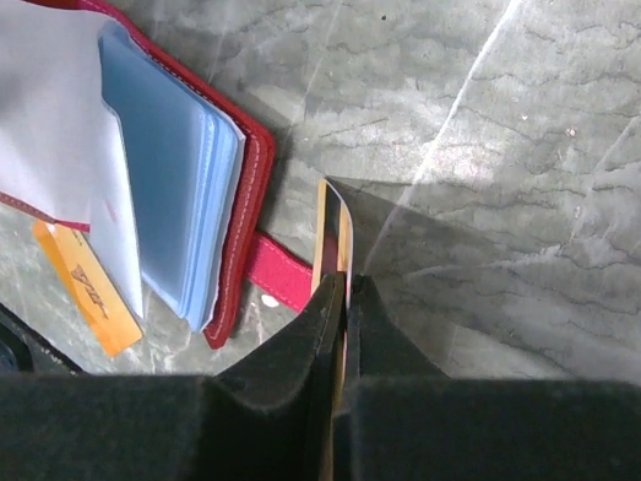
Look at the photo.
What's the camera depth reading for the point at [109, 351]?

About 31 centimetres

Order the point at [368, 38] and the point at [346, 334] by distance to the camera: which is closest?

The point at [346, 334]

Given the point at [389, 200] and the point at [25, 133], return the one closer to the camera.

The point at [389, 200]

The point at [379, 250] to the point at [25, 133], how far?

About 15 centimetres

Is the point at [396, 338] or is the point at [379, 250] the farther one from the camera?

The point at [379, 250]

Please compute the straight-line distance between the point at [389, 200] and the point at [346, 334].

About 5 centimetres

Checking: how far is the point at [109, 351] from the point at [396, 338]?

About 26 centimetres

